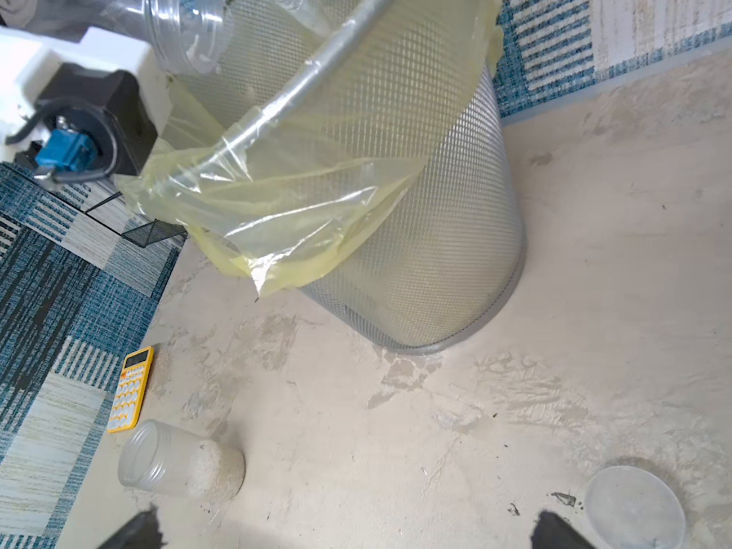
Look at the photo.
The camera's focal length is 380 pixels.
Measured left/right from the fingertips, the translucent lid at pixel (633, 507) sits 0.19 meters to the right.
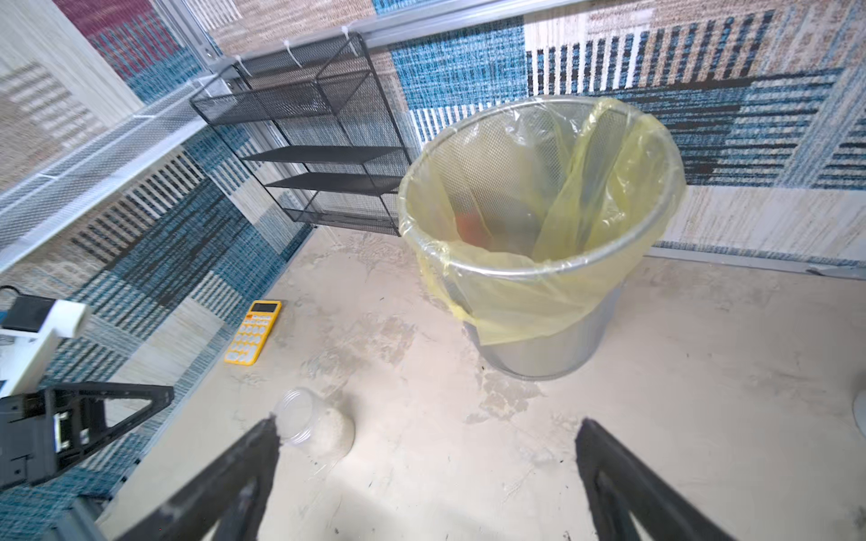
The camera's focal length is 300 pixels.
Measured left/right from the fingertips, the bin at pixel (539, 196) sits 0.16 meters to the right.
